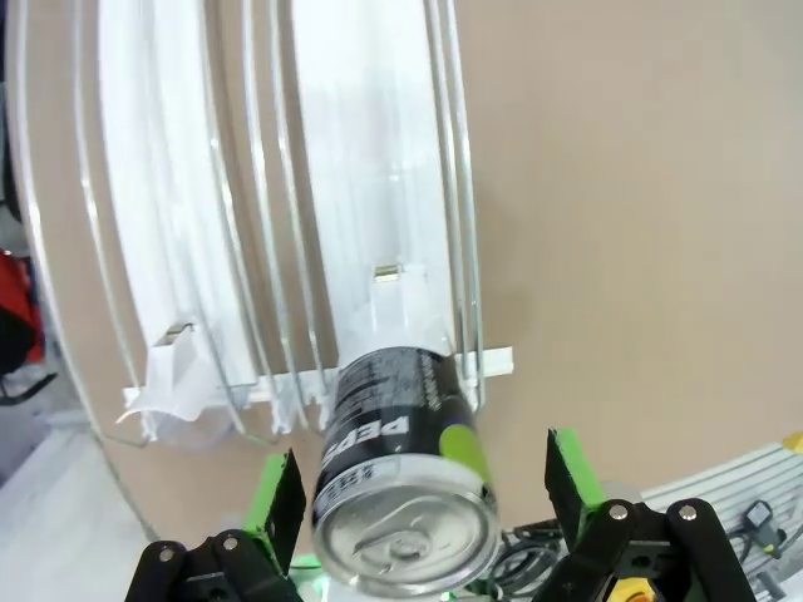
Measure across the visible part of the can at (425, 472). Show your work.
Physical size ≈ 4.8 cm
Opposite edges: (321, 472), (487, 472)
Size in the image = 487 - 321 = 166 px
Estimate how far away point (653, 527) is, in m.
0.10
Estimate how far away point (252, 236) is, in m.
0.23
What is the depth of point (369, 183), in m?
0.22
